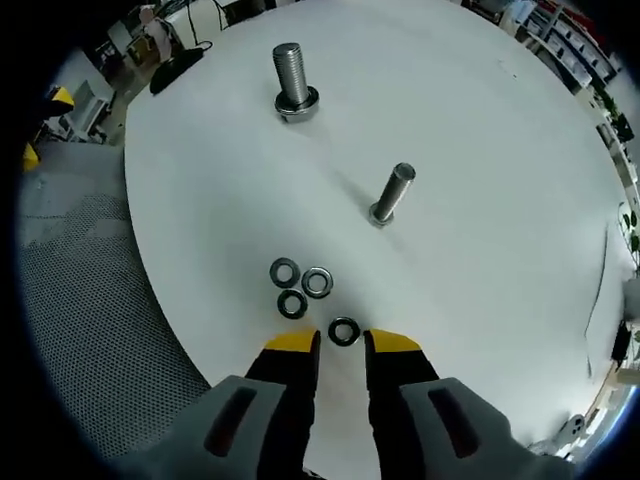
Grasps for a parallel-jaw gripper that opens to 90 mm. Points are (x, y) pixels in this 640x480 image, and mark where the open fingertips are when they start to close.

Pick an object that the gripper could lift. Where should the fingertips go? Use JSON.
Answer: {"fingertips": [[361, 187], [417, 211]]}

